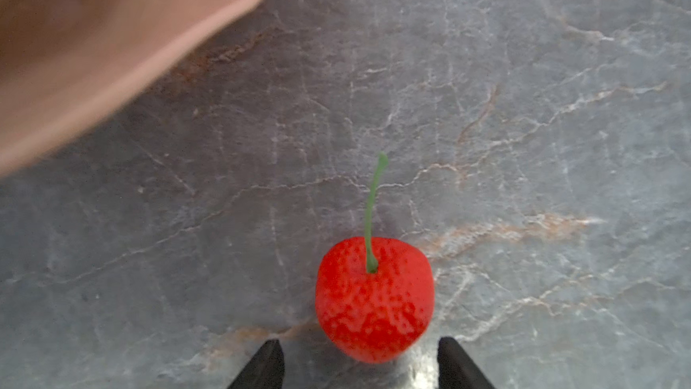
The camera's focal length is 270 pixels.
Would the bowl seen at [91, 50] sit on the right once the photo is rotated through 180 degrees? Yes.
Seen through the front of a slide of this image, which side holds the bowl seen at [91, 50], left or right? Left.
